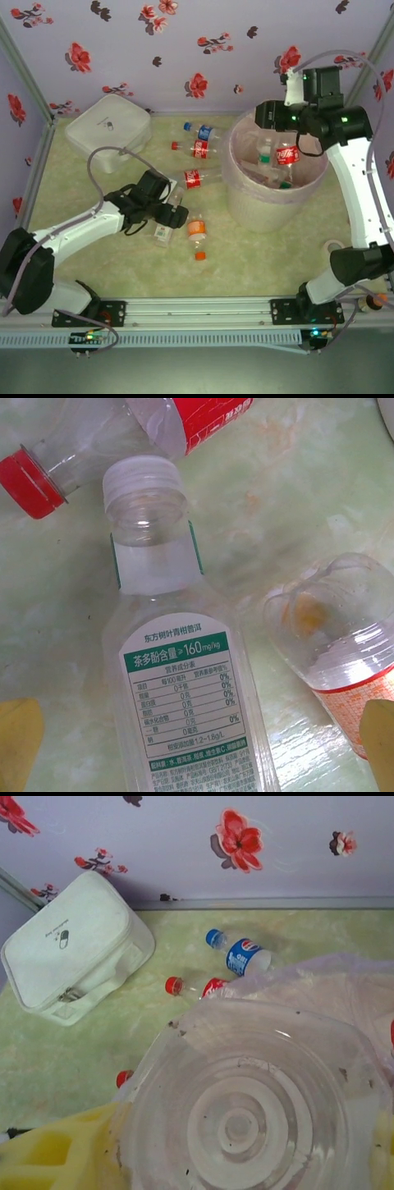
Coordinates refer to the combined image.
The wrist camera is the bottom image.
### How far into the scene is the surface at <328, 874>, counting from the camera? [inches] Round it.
I'd estimate 20in.

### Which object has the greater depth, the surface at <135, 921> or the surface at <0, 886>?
The surface at <0, 886>, it's more distant.

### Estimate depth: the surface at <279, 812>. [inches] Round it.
It's roughly 17in from the lens.

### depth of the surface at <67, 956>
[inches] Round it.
I'd say 23in.

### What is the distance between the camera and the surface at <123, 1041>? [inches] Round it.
It's about 22in away.

